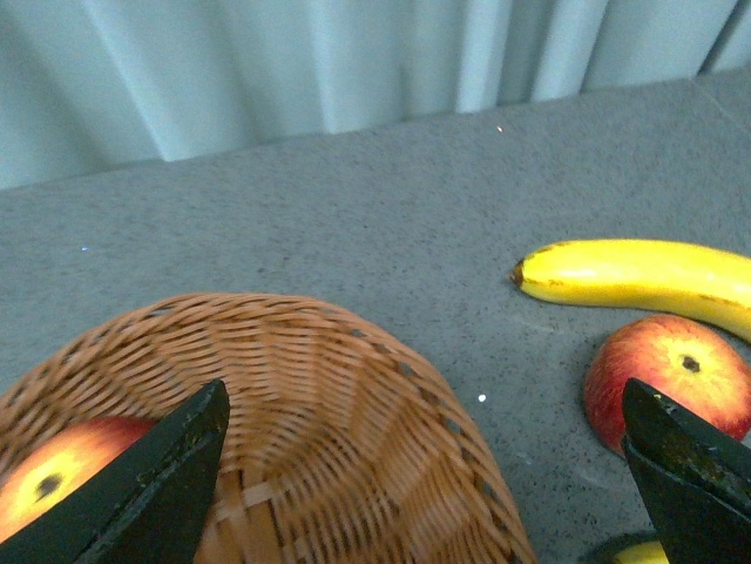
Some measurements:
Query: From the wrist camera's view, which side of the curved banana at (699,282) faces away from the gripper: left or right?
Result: right
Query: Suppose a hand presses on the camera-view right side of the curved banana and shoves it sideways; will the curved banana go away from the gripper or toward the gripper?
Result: toward the gripper
